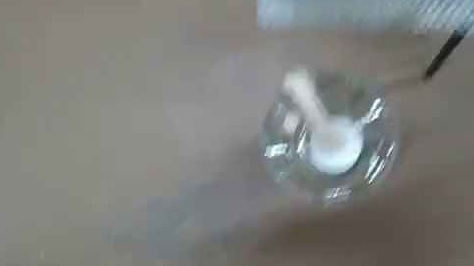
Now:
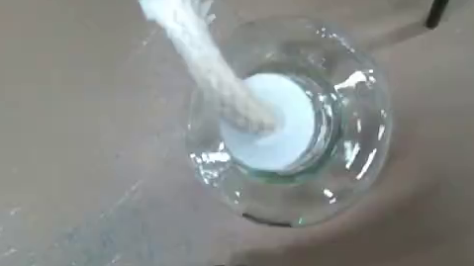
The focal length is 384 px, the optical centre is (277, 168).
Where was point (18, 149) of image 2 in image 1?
[119, 143]
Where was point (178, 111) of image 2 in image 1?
[242, 126]
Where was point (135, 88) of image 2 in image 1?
[212, 107]
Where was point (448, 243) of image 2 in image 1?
[423, 233]
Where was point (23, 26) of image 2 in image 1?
[133, 55]
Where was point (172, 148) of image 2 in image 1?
[235, 152]
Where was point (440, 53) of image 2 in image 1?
[428, 102]
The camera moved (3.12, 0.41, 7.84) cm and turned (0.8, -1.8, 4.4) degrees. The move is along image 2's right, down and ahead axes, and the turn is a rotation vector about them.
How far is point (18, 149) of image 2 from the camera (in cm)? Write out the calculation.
Same point in image 1: (119, 143)
Lens distortion: small
With the camera's turn undone = (119, 143) rotated by (-0.8, 1.8, -4.4) degrees = (132, 160)
Disparity in x = 132 - 18 = 114 px
Pixels from centre = 132 - 277 = -145 px
Depth = (focal length * move right - pixels from centre * move ahead) / disparity = (384 * 3.12 - (-145) * 7.84) / 114 = (1198.08 - (-1136.8)) / 114 = 2334.88 / 114 = 20.5 cm
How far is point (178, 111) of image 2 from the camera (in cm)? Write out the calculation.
Same point in image 1: (242, 126)
Lens distortion: small
With the camera's turn undone = (242, 126) rotated by (-0.8, 1.8, -4.4) degrees = (251, 134)
Disparity in x = 251 - 178 = 73 px
Pixels from centre = 251 - 277 = -26 px
Depth = (focal length * move right - pixels from centre * move ahead) / disparity = (384 * 3.12 - (-26) * 7.84) / 73 = (1198.08 - (-203.84)) / 73 = 1401.92 / 73 = 19.2 cm
